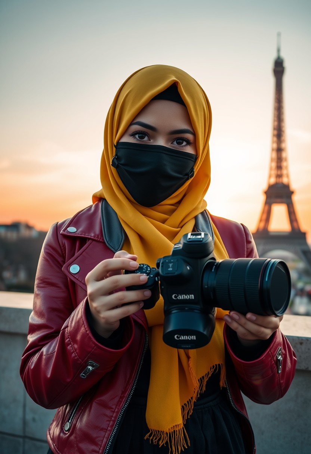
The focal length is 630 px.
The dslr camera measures 6.8 in across.
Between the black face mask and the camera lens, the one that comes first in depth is the camera lens.
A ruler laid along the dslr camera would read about 10.3 in.
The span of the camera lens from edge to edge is 3.3 in.
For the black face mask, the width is 6.2 in.
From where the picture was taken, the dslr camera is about 39.7 in away.
